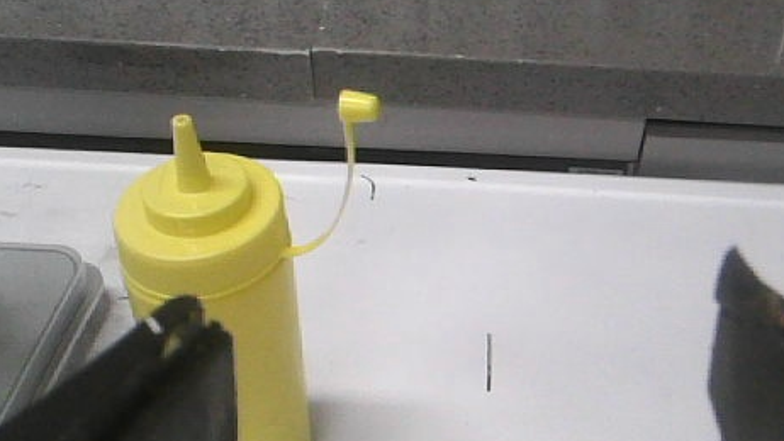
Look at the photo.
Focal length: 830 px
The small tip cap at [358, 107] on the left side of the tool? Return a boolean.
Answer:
True
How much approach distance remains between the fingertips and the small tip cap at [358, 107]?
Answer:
15.1 cm.
